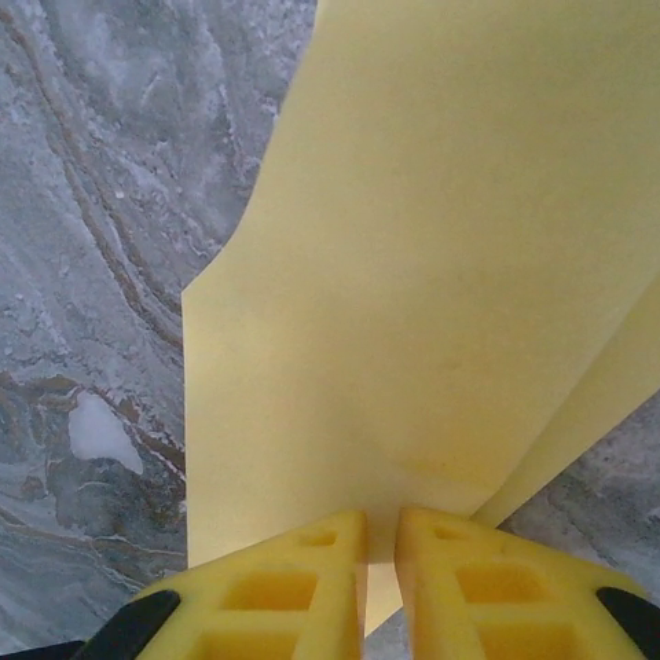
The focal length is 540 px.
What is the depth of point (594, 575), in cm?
6.6
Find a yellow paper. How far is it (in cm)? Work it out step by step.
Location: (487, 172)
Endpoints: (276, 130), (605, 350)
Span in pixels = √((605 − 276)² + (350 − 130)²) = 396 px
Actual span ≈ 5.8 cm
Depth = focal length × actual span / span in pixels = 540 × 5.8 / 396 = 7.9 cm
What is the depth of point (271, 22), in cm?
7.8
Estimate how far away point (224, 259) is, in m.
0.092
